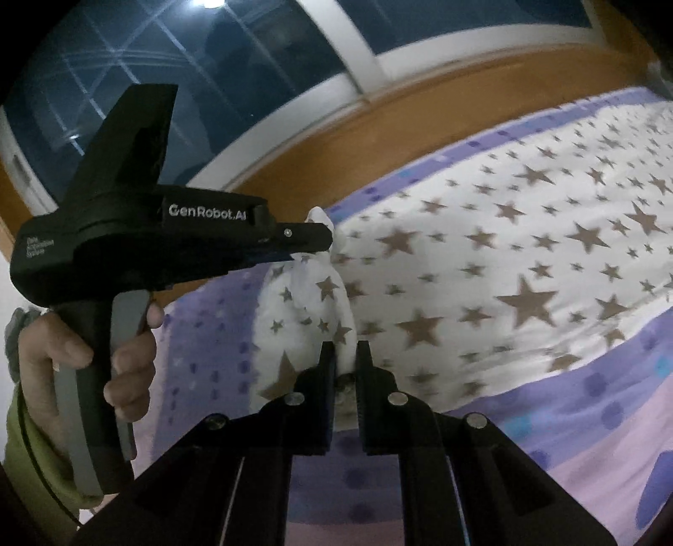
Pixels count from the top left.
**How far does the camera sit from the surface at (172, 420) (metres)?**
The surface at (172, 420) sits about 0.254 m away.

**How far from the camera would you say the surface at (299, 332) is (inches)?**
Maybe 7.6 in.

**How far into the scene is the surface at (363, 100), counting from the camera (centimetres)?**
33.5 cm or so.

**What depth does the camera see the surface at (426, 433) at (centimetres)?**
Depth: 7.5 cm.

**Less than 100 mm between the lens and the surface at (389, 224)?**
nope

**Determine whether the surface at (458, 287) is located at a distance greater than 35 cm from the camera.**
nope

